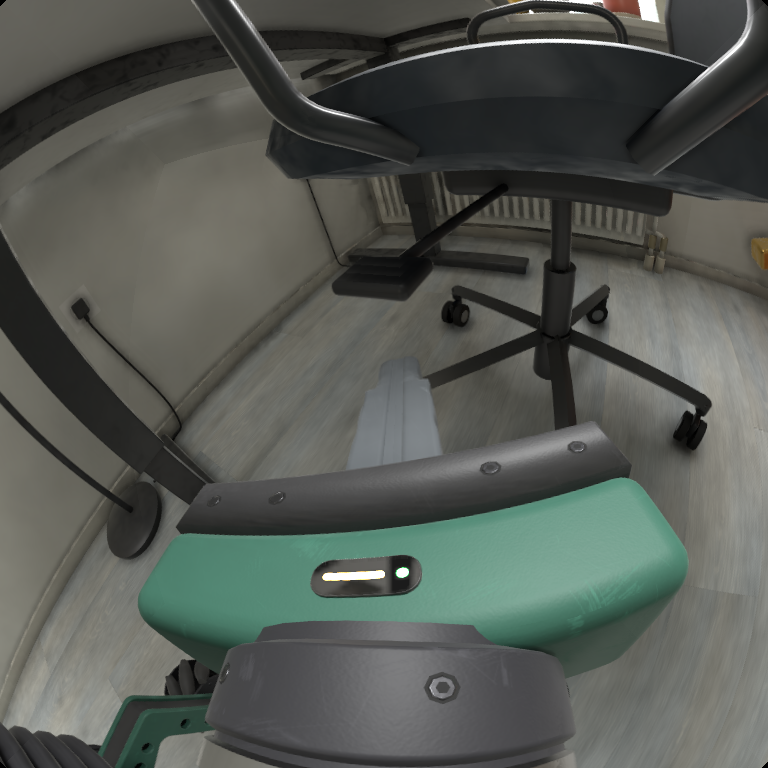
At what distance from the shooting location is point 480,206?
0.24m

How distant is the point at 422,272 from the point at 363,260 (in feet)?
0.17

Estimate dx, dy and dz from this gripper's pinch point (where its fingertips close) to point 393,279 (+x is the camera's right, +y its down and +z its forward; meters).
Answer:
(-0.005, -0.060, 0.005)

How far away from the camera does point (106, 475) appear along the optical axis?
59.5 cm

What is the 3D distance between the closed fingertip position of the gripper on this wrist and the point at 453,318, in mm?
588

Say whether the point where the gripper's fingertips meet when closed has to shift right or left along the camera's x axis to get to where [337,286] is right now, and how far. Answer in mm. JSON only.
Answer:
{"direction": "left", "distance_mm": 42}

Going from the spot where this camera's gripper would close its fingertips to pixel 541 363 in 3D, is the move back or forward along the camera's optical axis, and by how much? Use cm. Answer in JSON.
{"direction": "forward", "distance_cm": 30.2}

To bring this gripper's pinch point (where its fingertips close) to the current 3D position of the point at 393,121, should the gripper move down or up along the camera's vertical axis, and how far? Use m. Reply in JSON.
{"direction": "up", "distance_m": 0.145}

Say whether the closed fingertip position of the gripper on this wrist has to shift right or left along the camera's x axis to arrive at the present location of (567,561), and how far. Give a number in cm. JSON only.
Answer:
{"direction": "right", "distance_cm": 1.7}

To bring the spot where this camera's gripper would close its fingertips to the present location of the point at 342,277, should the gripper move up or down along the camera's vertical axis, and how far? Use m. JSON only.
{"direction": "up", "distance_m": 0.068}

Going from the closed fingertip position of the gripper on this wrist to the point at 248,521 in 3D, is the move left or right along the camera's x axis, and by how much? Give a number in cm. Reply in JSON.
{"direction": "left", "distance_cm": 4.2}

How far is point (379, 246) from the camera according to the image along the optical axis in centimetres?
124.2

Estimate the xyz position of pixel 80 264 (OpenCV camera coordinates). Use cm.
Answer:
(-66.2, -26.1, 45.3)

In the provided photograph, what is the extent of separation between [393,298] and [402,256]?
44mm

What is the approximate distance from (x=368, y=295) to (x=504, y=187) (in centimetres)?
19.1

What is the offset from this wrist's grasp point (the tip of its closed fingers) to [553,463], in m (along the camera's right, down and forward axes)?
(0.025, 0.020, -0.125)

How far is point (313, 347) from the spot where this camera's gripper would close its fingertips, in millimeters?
701

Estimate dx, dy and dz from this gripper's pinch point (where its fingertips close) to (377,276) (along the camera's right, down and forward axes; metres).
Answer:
(-0.015, -0.065, 0.013)

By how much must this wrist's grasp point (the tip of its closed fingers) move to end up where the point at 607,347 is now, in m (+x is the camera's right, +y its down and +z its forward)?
(0.333, -0.053, 0.231)

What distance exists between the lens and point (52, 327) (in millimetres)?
229
